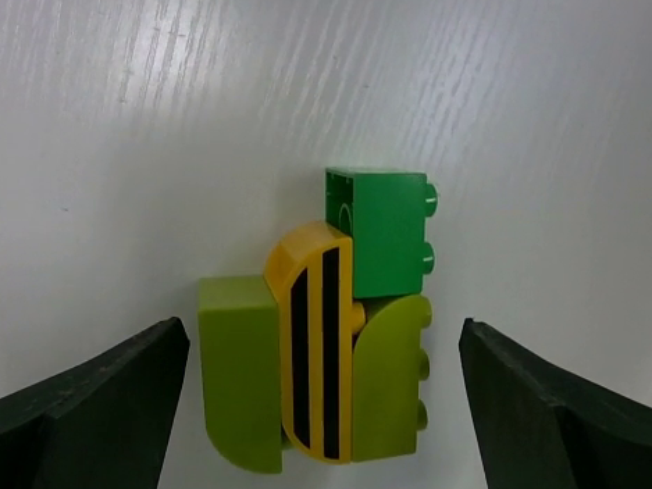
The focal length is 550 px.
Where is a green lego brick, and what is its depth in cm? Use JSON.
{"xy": [237, 306], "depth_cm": 13.1}
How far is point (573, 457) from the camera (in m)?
0.08
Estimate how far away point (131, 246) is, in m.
0.15
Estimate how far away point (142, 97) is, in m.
0.14
